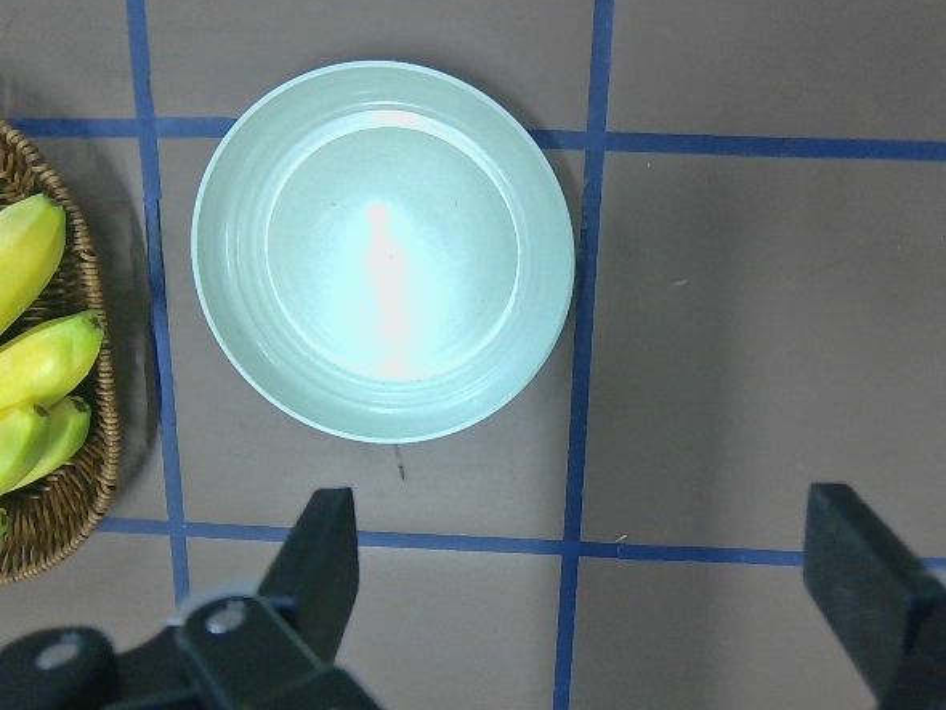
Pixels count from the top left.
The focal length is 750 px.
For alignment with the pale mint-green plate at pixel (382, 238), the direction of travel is left.
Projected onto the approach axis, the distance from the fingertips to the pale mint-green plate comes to 25.2 centimeters.
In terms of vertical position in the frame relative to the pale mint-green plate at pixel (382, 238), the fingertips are further down.
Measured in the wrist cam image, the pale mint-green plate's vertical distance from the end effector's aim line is 3.3 centimeters up.
